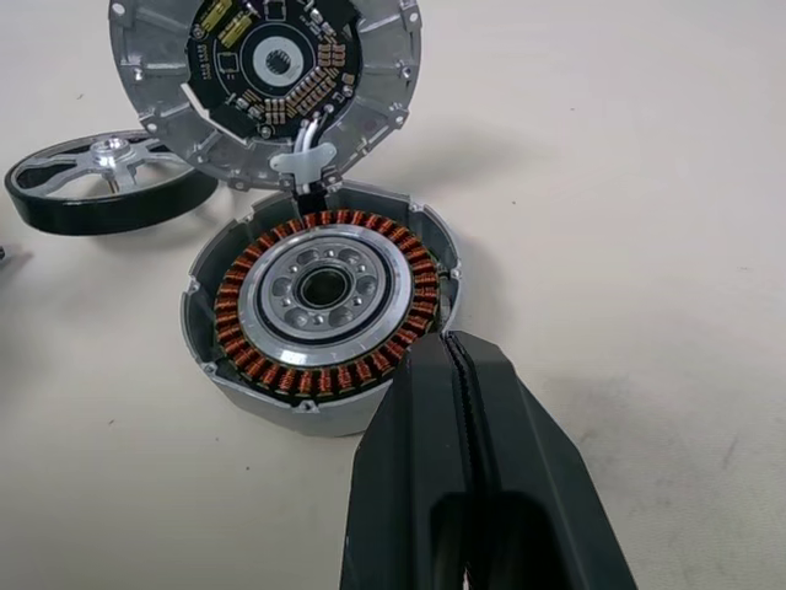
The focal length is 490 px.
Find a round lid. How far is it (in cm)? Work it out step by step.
Location: (227, 79)
Edge pixels: (128, 95), (412, 95)
Span in the image = 412 - 128 = 284 px
Actual span: about 9.0 cm
Distance = focal length * actual span / span in the image = 490 * 9.0 / 284 = 15.5 cm
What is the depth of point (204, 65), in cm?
14.9
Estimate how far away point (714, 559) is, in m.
0.127
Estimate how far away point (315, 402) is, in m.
0.145
